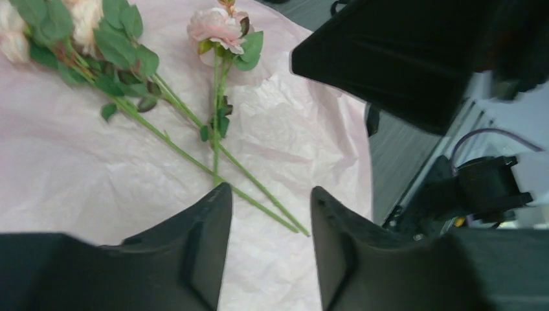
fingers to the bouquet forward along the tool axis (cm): 22.4
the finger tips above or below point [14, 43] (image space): below
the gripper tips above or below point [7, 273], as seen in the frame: above
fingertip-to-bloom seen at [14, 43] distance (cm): 34.7
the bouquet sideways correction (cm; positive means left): 22.3
